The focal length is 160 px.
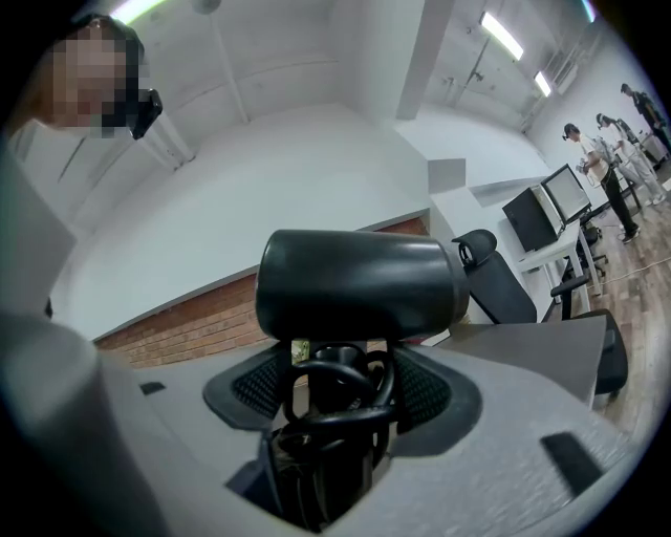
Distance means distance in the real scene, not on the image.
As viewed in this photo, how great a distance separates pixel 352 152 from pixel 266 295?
1.28 metres

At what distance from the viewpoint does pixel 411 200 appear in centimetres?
92.1

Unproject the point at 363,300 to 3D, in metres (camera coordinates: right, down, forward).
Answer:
(0.015, 0.021, 0.083)

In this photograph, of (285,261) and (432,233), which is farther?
(432,233)

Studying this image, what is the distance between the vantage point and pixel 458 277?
90mm

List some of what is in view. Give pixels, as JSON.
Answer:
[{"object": "coiled black cord", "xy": [339, 367]}]

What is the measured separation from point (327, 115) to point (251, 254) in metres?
1.53

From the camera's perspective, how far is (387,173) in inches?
38.64

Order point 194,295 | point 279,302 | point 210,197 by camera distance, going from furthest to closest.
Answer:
1. point 210,197
2. point 194,295
3. point 279,302

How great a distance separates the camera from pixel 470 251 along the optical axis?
1.837ft

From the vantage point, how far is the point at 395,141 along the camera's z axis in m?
0.91

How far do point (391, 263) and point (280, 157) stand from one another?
1.29m

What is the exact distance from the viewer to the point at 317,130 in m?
1.13

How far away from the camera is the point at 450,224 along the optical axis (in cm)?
81.1

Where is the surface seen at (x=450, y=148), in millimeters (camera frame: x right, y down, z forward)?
(818, -819, 834)

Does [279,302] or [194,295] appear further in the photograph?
[194,295]

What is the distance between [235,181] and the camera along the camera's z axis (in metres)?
0.94

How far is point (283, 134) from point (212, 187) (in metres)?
0.75
